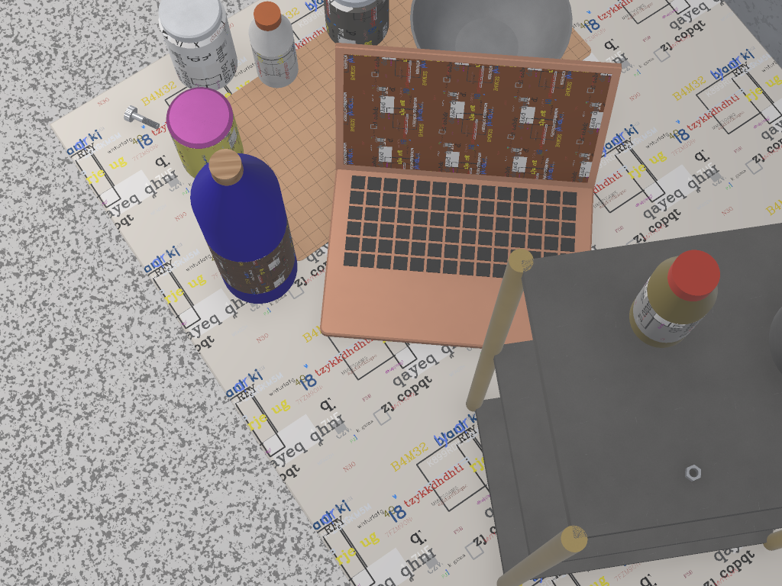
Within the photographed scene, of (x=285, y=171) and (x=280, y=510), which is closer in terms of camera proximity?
(x=285, y=171)

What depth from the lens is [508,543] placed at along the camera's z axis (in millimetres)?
1327

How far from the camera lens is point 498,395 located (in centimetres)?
138.8

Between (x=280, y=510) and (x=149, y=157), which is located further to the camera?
(x=280, y=510)

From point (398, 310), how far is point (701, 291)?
2.167 ft

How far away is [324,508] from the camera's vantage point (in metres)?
1.352

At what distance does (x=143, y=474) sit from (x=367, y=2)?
0.953 meters

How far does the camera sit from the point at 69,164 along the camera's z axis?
7.117 ft

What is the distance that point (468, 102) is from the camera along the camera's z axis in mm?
1353

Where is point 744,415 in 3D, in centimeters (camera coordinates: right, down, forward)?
(24.4, 8.5, 85.5)

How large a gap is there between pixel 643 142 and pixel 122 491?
103.7cm

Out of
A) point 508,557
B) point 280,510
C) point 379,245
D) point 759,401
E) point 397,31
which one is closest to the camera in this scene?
point 759,401

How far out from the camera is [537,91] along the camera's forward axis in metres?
1.333

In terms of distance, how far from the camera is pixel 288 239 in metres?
1.309

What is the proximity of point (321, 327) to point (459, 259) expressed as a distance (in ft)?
0.577

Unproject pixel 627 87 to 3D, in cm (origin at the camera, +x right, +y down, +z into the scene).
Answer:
(28.6, -24.9, 149.6)

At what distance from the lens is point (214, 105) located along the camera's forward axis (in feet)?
4.485
